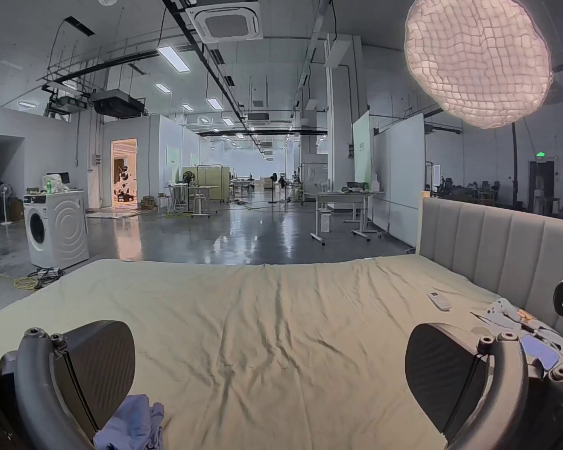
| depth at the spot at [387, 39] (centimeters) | 522.3 |
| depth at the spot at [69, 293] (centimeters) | 76.6 |
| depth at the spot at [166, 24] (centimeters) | 401.9 |
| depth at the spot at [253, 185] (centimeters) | 749.6 |
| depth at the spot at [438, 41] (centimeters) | 84.2 |
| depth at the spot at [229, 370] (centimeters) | 52.8 |
